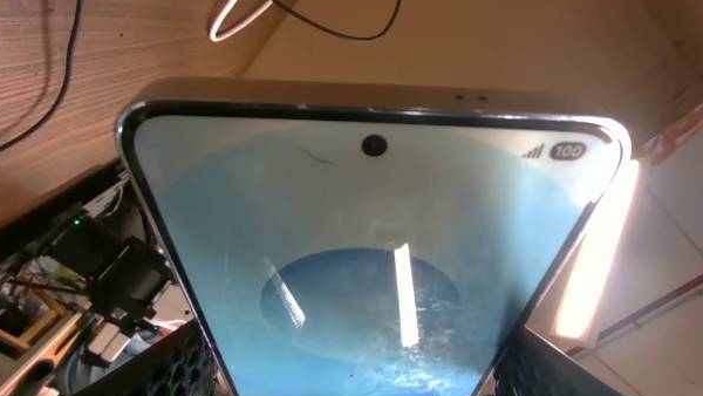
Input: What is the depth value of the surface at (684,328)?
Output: 1.759 m
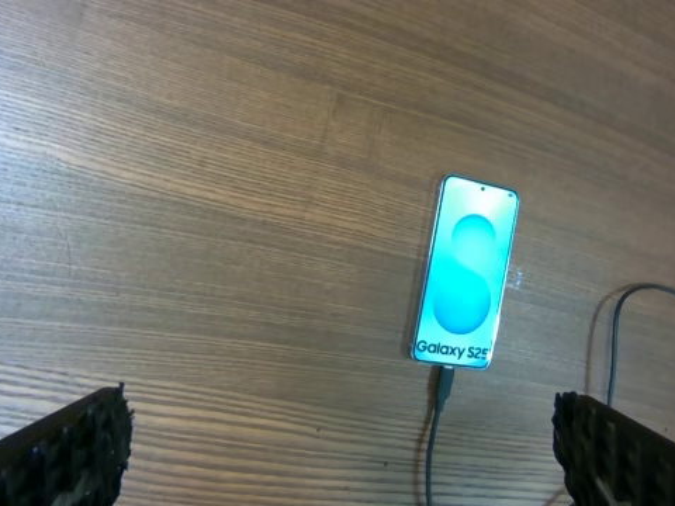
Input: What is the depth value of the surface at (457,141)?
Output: 0.357 m
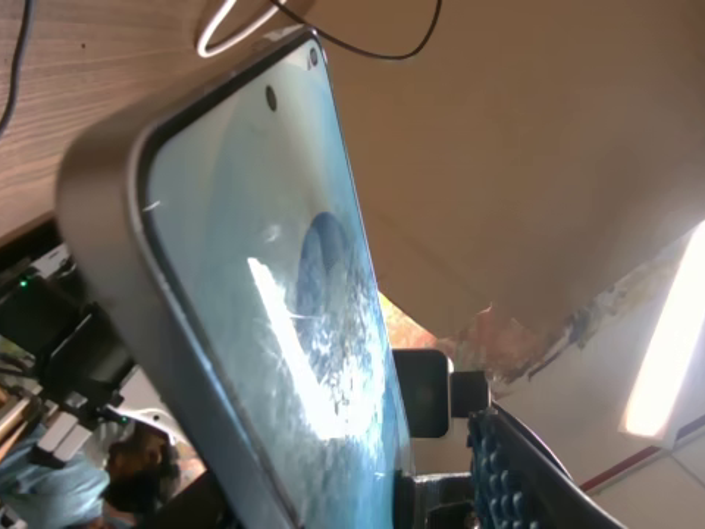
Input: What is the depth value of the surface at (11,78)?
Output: 0.291 m
